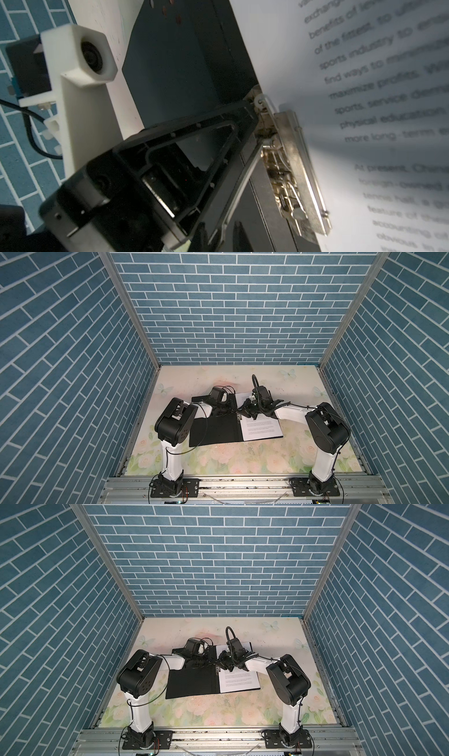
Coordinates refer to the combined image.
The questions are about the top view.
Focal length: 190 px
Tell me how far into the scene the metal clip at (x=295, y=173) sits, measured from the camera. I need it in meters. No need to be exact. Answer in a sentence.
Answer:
The picture puts the metal clip at (x=295, y=173) at a depth of 0.11 m.
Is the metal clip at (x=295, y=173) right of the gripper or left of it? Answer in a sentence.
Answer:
In the photo, the metal clip at (x=295, y=173) is found to the right of the gripper.
